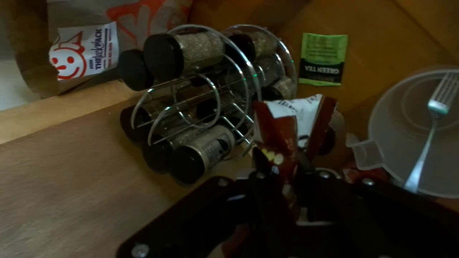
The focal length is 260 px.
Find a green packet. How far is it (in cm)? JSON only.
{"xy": [324, 47], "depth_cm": 39.4}
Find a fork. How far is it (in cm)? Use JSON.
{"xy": [440, 101], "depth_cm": 31.3}
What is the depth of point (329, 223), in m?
0.096
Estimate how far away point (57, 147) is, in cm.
32.1
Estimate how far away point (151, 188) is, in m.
0.358
